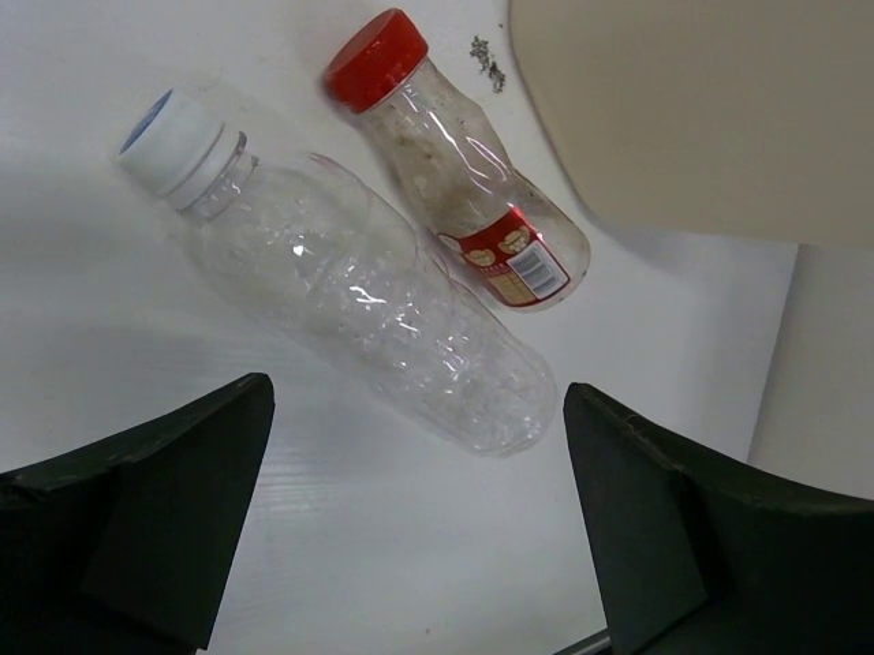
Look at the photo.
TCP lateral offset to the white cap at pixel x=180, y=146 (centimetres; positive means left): 6.7
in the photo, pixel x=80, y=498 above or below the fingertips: below
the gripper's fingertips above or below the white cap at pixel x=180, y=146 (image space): below
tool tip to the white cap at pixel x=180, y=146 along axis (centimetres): 5.4
